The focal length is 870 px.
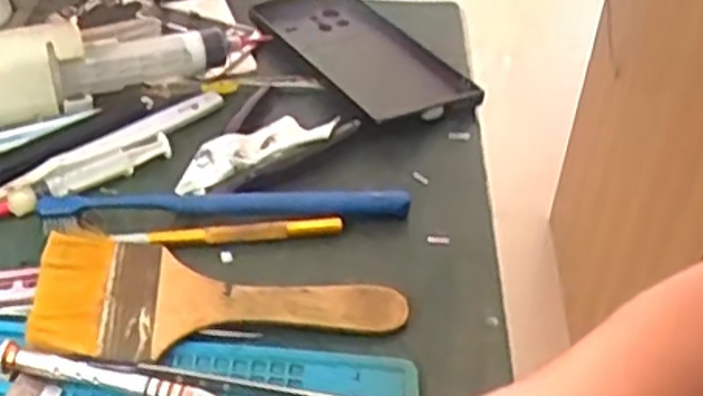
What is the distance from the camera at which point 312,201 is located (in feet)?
1.45

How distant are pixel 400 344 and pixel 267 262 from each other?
82mm

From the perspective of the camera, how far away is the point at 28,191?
43.6cm

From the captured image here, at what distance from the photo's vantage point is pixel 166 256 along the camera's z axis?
1.303ft

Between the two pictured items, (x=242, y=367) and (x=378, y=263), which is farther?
(x=378, y=263)

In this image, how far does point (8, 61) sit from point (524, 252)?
50.69 inches

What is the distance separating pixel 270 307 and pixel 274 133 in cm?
12.7

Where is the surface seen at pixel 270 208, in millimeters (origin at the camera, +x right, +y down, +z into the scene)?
(-41, 5, 436)

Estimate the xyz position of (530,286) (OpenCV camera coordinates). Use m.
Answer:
(0.331, 0.166, 1.687)

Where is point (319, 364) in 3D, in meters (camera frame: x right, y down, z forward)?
(-0.014, 0.070, 0.373)

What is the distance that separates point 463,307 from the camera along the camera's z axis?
1.323 feet

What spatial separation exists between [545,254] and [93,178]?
127.8 cm

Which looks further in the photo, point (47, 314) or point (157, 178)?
point (157, 178)

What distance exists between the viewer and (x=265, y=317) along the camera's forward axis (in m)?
0.38

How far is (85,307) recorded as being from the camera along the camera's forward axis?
37.3cm

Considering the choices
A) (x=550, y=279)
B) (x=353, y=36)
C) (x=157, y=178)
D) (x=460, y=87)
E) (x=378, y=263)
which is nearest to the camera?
(x=378, y=263)

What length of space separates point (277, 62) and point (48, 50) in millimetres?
146

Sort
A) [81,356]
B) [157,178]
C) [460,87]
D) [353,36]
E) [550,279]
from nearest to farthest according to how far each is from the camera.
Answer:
1. [81,356]
2. [157,178]
3. [460,87]
4. [353,36]
5. [550,279]

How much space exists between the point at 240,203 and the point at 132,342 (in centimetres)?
9.7

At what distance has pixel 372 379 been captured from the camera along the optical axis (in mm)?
369

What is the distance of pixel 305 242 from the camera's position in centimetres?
43.4

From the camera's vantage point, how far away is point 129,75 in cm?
50.4

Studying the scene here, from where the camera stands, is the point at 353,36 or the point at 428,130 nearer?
the point at 428,130
